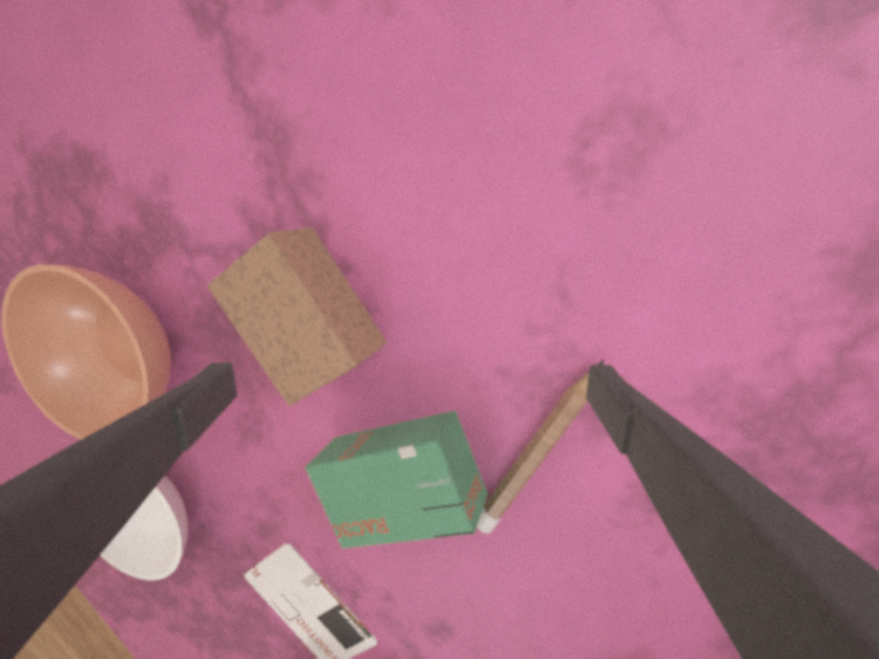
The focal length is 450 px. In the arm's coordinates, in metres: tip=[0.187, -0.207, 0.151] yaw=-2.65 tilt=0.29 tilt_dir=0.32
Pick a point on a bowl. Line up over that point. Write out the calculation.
Bowl: pixel (83, 346)
Where the gripper would land: (466, 320)
Offset right in the picture ≈ -0.238 m
Offset up in the picture ≈ -0.034 m
Picture right, in the arm's axes = (cos(yaw), sin(yaw)) = (cos(-2.65), sin(-2.65)) = (-0.882, -0.472)
Picture up, in the arm's axes = (-sin(yaw), cos(yaw)) = (0.472, -0.882)
Move = offset right × picture right + offset up × picture up = -0.238 × (-0.882, -0.472) + (-0.034) × (0.472, -0.882) = (0.194, 0.142) m
Goal = tip + move = (0.187, -0.207) + (0.194, 0.142) = (0.381, -0.065) m
Distance to move = √(0.194² + 0.142²) = 0.240 m
Lined up before moving (within 0.02 m)? 0.240 ≥ 0.02, so no
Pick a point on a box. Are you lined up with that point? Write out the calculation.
Box: pixel (297, 312)
Where the gripper would land: (466, 320)
Offset right in the picture ≈ -0.066 m
Offset up in the picture ≈ 0.007 m
Picture right, in the arm's axes = (cos(yaw), sin(yaw)) = (cos(-2.65), sin(-2.65)) = (-0.882, -0.472)
Picture up, in the arm's axes = (-sin(yaw), cos(yaw)) = (0.472, -0.882)
Move = offset right × picture right + offset up × picture up = -0.066 × (-0.882, -0.472) + 0.007 × (0.472, -0.882) = (0.062, 0.025) m
Goal = tip + move = (0.187, -0.207) + (0.062, 0.025) = (0.249, -0.182) m
Distance to move = √(0.062² + 0.025²) = 0.067 m
Lined up (within 0.02 m)? 0.067 ≥ 0.02, so no
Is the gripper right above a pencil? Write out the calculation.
Pencil: pixel (534, 453)
Where the gripper would land: (466, 320)
Offset right in the picture ≈ 0.036 m
Offset up in the picture ≈ -0.058 m
Picture right, in the arm's axes = (cos(yaw), sin(yaw)) = (cos(-2.65), sin(-2.65)) = (-0.882, -0.472)
Picture up, in the arm's axes = (-sin(yaw), cos(yaw)) = (0.472, -0.882)
Move = offset right × picture right + offset up × picture up = 0.036 × (-0.882, -0.472) + (-0.058) × (0.472, -0.882) = (-0.059, 0.034) m
Goal = tip + move = (0.187, -0.207) + (-0.059, 0.034) = (0.128, -0.173) m
Distance to move = √((-0.059)² + 0.034²) = 0.068 m
Lined up (within 0.02 m)? 0.068 ≥ 0.02, so no
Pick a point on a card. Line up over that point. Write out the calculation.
Card: pixel (309, 606)
Where the gripper would land: (466, 320)
Offset right in the picture ≈ -0.101 m
Offset up in the picture ≈ -0.202 m
Picture right, in the arm's axes = (cos(yaw), sin(yaw)) = (cos(-2.65), sin(-2.65)) = (-0.882, -0.472)
Picture up, in the arm's axes = (-sin(yaw), cos(yaw)) = (0.472, -0.882)
Move = offset right × picture right + offset up × picture up = -0.101 × (-0.882, -0.472) + (-0.202) × (0.472, -0.882) = (-0.006, 0.226) m
Goal = tip + move = (0.187, -0.207) + (-0.006, 0.226) = (0.181, 0.019) m
Distance to move = √((-0.006)² + 0.226²) = 0.226 m
Lined up before moving (within 0.02 m)? 0.226 ≥ 0.02, so no
